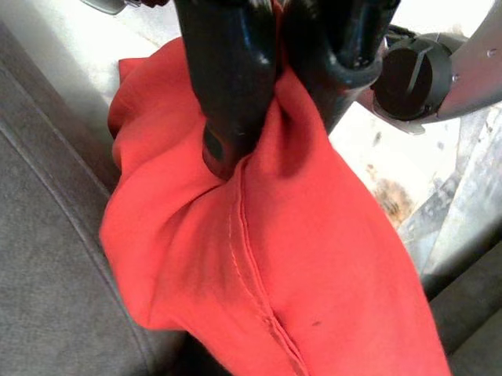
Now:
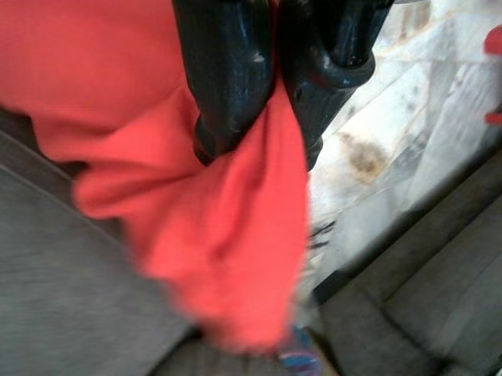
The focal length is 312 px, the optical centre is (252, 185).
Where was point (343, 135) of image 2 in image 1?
[367, 164]
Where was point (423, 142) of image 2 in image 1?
[452, 191]
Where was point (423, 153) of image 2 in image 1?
[451, 205]
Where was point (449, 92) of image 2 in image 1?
[480, 137]
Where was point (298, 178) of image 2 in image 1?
moved
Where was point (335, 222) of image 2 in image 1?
hidden
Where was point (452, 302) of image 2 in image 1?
out of view
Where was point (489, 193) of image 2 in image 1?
out of view
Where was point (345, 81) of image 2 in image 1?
on the gripper
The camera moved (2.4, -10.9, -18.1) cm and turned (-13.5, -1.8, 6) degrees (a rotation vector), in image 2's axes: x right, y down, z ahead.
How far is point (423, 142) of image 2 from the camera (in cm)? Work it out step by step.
Match in image 1: (452, 191)
Lens distortion: small
With the camera's turn undone = (452, 191) rotated by (13.5, 1.8, -6) degrees = (468, 93)
Shift in y = 93 - 142 = -49 px
Pixels from centre = 93 - 185 = -92 px
Depth = (focal length * move down - pixels from centre * move ahead) / shift = (312 * (-10.9) - (-92) * (-18.1)) / (-49) = (-3400.8 - 1665.2) / (-49) = -5066 / (-49) = 103.4 cm
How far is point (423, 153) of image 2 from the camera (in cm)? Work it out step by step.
Match in image 1: (451, 205)
Lens distortion: small
With the camera's turn undone = (451, 205) rotated by (13.5, 1.8, -6) degrees = (467, 108)
Shift in y = 108 - 153 = -45 px
Pixels from centre = 108 - 185 = -77 px
Depth = (focal length * move down - pixels from centre * move ahead) / shift = (312 * (-10.9) - (-77) * (-18.1)) / (-45) = (-3400.8 - 1393.7) / (-45) = -4794.5 / (-45) = 106.5 cm
